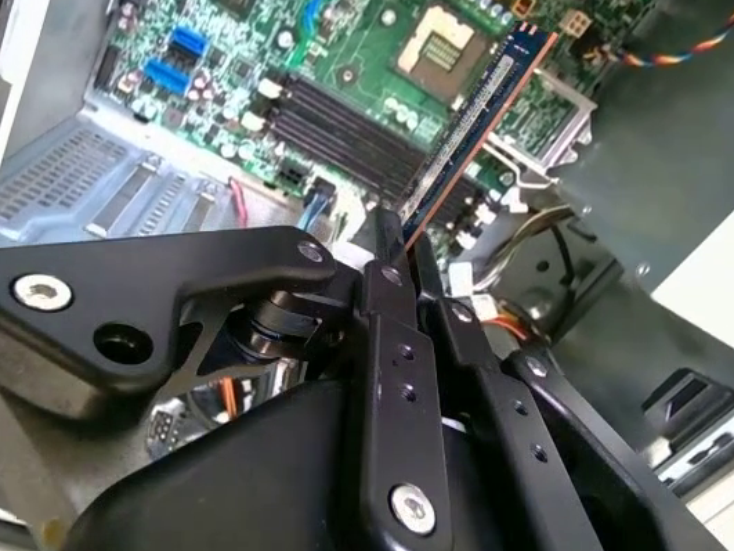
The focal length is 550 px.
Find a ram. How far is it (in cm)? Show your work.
Position in the image: (481, 126)
Opposite edges: (402, 221), (537, 29)
Size in pixels = sqrt((537 - 402)**2 + (221 - 29)**2) = 235 px
Real size ~ 5.8 cm
Distance from the camera = focal length * real size / size in pixels = 550 * 5.8 / 235 = 13.6 cm
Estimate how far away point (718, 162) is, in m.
0.224
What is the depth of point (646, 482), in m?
0.092
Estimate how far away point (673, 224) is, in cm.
23.2
